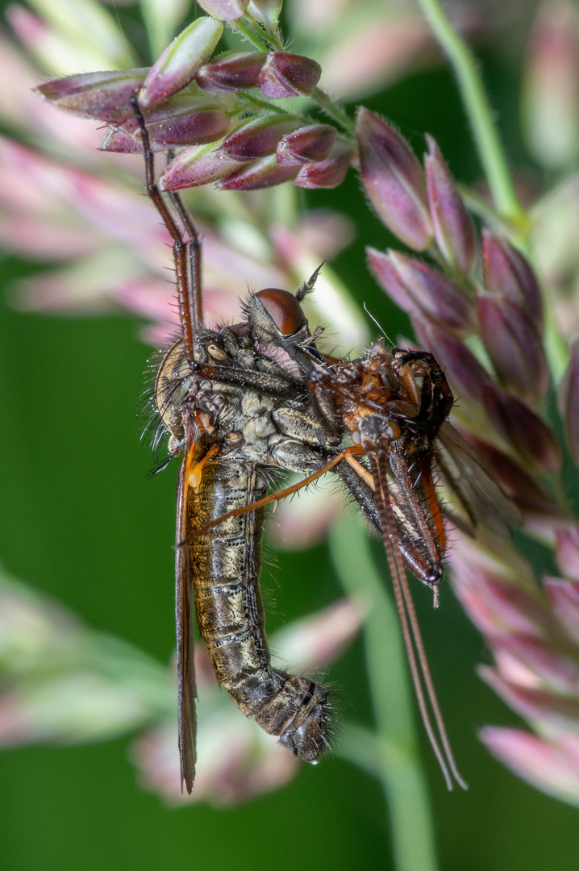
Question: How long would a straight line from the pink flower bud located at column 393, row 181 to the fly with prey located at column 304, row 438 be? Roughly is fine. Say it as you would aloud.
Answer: one centimetre

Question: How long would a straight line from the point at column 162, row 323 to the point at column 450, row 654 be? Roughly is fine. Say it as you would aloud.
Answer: two centimetres

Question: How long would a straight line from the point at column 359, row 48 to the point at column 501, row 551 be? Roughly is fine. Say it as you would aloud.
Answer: two centimetres

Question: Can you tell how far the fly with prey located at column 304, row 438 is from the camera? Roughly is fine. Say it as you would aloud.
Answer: four centimetres

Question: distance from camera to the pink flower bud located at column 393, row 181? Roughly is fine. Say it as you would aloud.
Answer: three centimetres

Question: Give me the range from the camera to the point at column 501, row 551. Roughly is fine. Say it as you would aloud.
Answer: three centimetres

